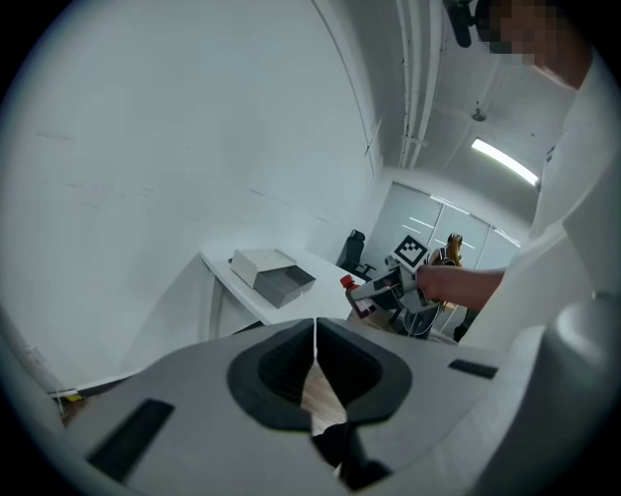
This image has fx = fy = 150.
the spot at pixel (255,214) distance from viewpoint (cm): 70.2
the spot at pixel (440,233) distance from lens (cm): 254.7
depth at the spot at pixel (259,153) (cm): 56.4
